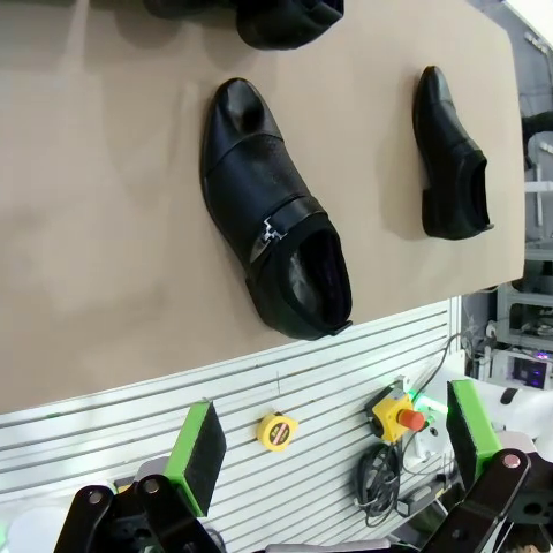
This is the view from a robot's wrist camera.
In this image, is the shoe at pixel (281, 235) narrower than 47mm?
nope

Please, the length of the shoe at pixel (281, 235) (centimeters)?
~26.2cm

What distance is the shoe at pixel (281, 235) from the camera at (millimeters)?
~367mm

